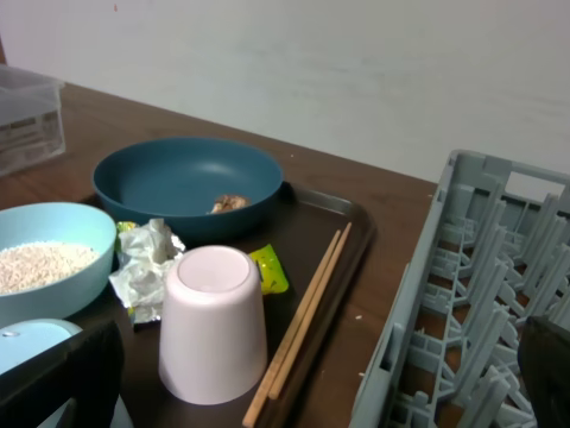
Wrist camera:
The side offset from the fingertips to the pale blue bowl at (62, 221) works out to 23 centimeters left.
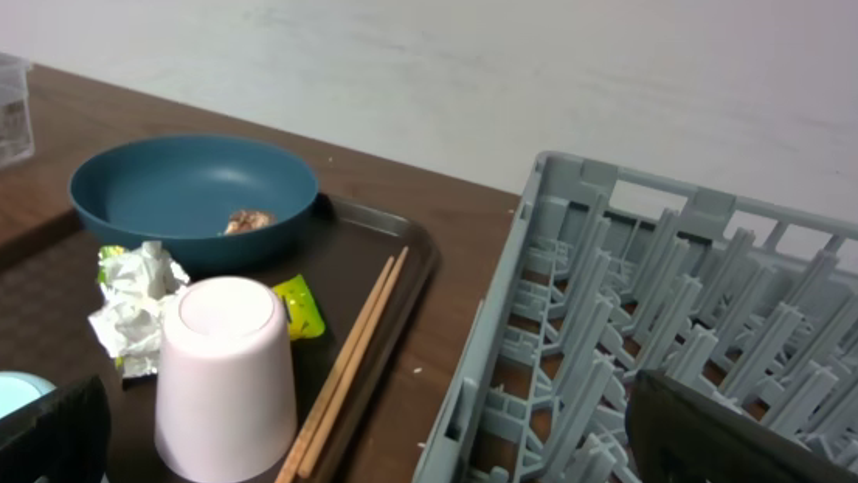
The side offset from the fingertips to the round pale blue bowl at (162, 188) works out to 20 centimeters left.
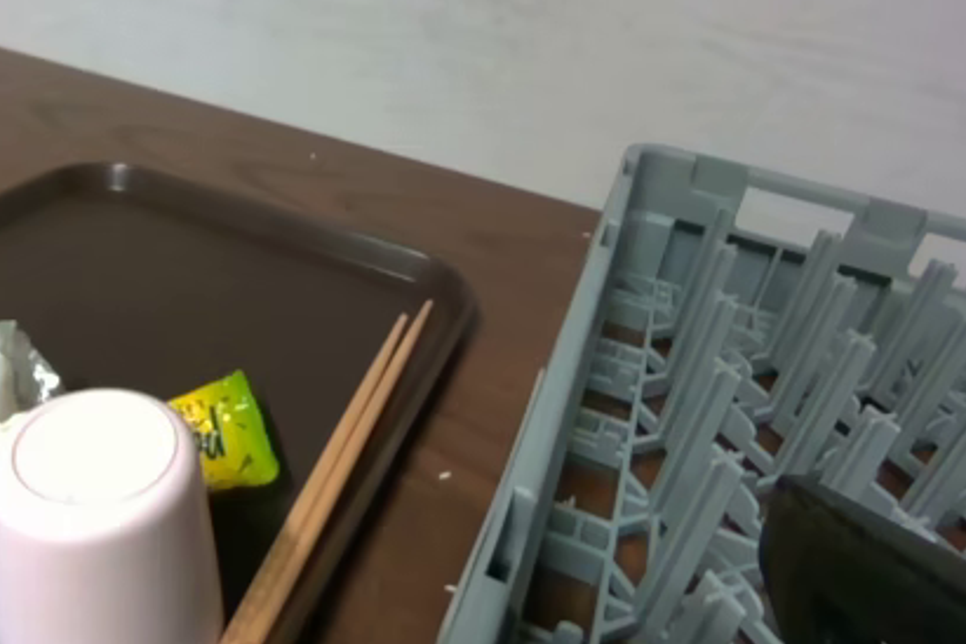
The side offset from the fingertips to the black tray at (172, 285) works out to 12 centimeters left.
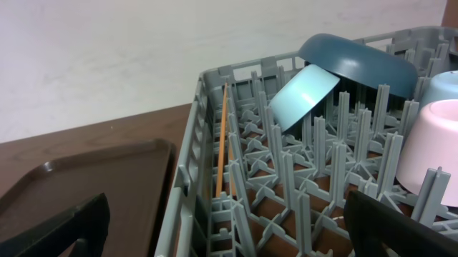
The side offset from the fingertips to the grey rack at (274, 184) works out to 6 centimeters right.
